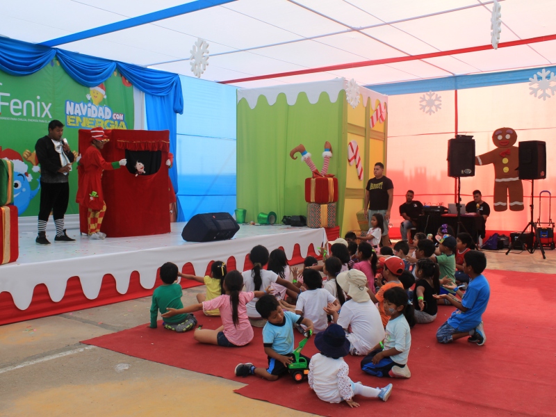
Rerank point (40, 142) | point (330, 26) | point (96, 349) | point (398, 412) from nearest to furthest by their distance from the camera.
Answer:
1. point (398, 412)
2. point (96, 349)
3. point (40, 142)
4. point (330, 26)

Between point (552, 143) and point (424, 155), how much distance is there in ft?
7.67

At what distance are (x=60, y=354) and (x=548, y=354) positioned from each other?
3.28m

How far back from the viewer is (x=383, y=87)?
10.9m

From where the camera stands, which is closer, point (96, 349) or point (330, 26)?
point (96, 349)

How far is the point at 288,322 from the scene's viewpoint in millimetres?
3053

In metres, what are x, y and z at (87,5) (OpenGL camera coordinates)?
(-2.10, 2.24, -5.73)

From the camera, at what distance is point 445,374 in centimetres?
312

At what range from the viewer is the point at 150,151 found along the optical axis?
21.8ft

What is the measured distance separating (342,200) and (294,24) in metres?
3.11

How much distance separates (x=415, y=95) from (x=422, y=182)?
178cm

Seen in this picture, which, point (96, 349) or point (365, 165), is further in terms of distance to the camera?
point (365, 165)

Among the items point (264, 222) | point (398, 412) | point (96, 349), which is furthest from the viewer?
point (264, 222)

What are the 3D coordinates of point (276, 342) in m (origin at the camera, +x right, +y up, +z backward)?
(-0.01, -0.77, -3.00)

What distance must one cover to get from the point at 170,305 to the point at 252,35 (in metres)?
4.34

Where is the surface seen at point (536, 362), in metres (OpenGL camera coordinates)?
(1.66, -0.99, -3.35)

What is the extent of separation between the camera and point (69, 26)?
21.0 feet

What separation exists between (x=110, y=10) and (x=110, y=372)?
435cm

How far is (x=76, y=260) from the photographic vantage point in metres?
4.64

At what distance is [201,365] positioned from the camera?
3.26 meters

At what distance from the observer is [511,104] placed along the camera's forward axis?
31.6 ft

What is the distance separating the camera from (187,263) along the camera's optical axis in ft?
19.0

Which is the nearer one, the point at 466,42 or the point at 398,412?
the point at 398,412
